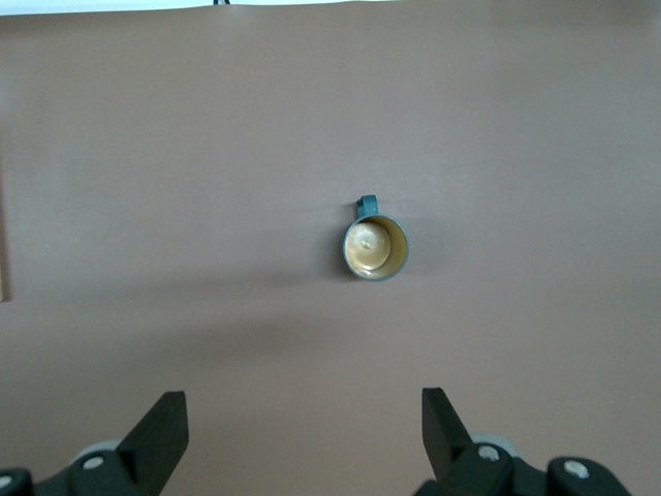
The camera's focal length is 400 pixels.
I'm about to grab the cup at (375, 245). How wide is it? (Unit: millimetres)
88 mm or so.
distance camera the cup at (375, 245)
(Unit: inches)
The camera is 23 in from the cup at (375, 245).
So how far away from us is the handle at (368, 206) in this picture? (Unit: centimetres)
53 cm.
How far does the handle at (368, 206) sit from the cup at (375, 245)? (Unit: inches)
About 3 in, straight-line.
